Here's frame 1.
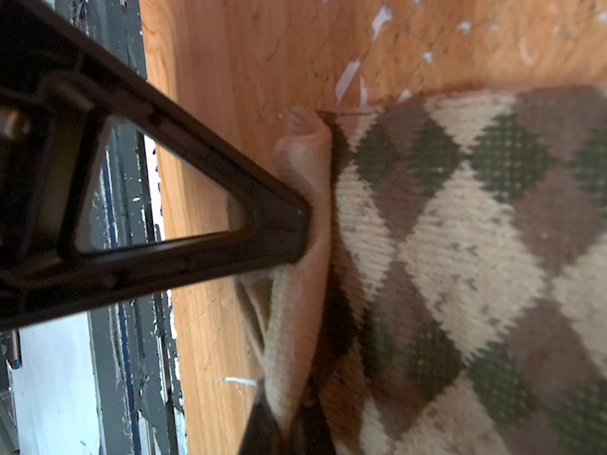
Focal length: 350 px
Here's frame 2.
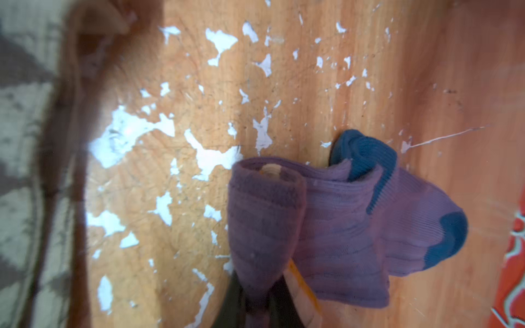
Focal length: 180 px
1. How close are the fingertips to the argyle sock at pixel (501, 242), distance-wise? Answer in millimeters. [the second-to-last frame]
65 millimetres.
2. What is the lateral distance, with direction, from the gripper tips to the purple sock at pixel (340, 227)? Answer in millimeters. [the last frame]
56 millimetres to the right.
